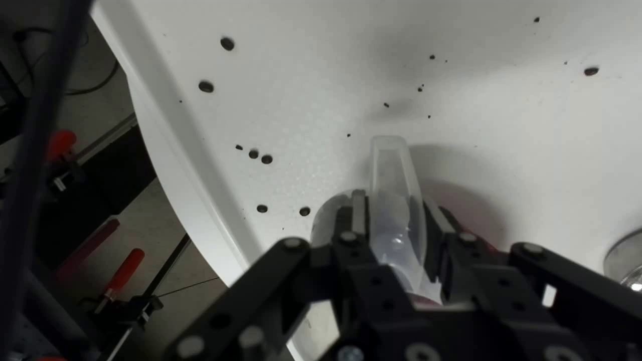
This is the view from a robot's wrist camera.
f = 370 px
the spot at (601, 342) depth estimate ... 10.2 cm
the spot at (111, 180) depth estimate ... 54.1 cm
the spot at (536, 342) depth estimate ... 7.8 cm
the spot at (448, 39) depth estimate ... 26.6 cm
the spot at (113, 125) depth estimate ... 123.6 cm
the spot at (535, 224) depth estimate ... 33.3 cm
